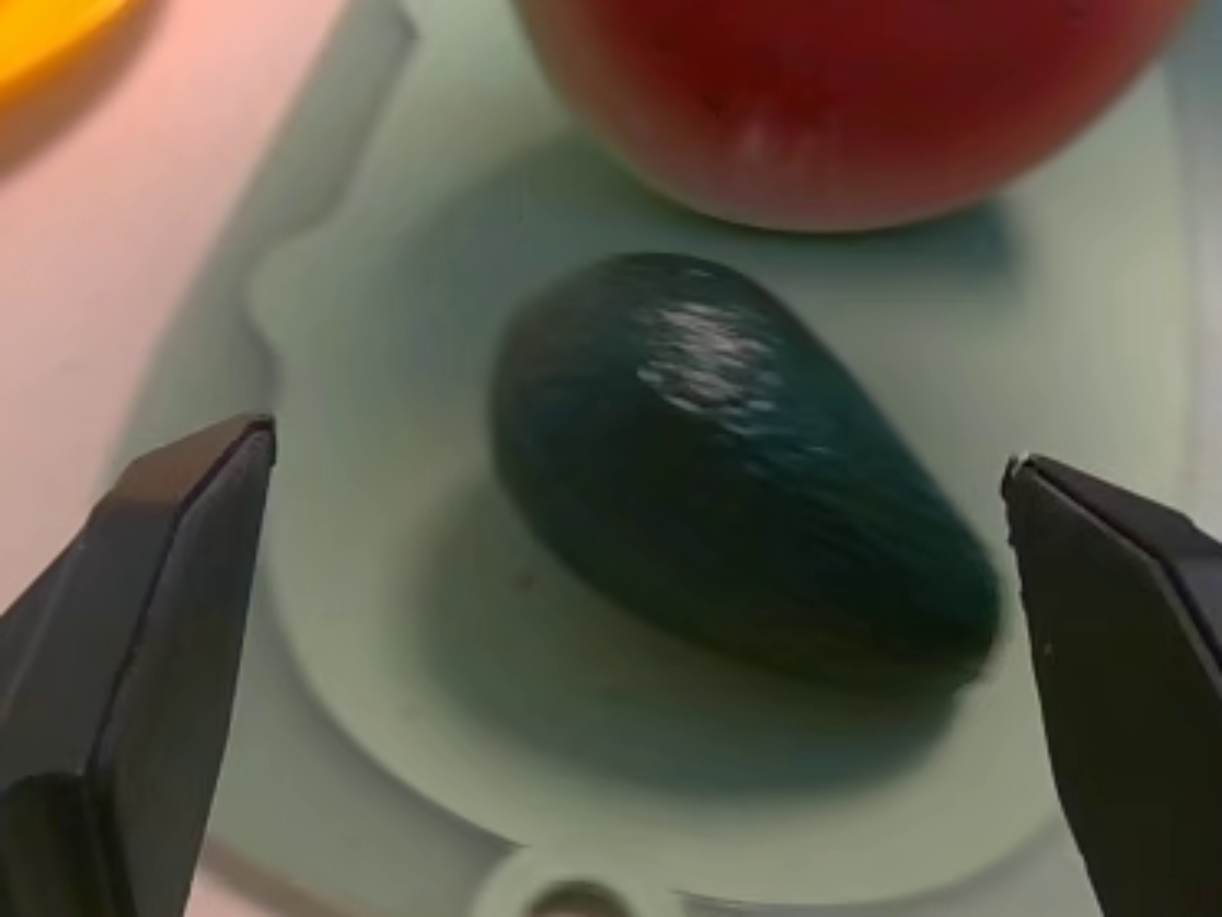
- The watermelon wedge at pixel 799,77 — depth? (Unit: centimetres)
= 22.8
- gripper aperture needed for the avocado at pixel 688,448? (Unit: centimetres)
= 4.5
- The avocado at pixel 688,448: how long? (Unit: centimetres)
= 7.9
